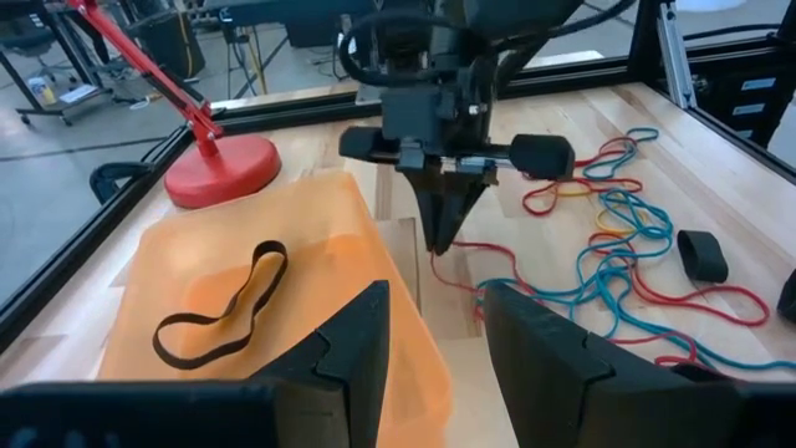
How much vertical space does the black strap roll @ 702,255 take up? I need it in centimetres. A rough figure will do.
2 cm.
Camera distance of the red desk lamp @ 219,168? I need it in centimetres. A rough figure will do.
51 cm.
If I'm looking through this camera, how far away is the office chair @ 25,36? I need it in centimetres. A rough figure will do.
332 cm.
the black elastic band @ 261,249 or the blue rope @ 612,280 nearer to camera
The blue rope.
